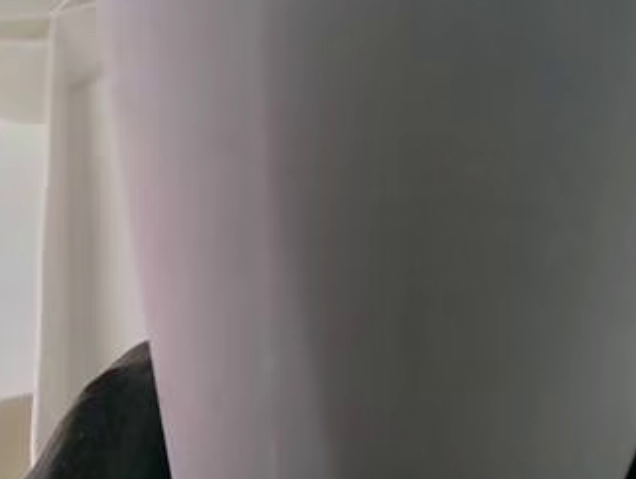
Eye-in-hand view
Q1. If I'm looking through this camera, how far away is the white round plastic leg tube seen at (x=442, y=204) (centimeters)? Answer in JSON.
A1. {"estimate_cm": 5.0}

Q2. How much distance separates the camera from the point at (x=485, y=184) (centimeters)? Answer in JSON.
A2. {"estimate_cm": 4.9}

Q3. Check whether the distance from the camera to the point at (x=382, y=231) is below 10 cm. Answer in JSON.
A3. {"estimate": true}

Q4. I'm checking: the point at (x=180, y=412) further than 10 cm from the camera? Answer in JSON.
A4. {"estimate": false}

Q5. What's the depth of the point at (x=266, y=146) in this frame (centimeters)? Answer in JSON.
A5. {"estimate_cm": 4.9}

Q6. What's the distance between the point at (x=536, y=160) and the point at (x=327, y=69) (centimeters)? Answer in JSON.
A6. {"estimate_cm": 1.4}

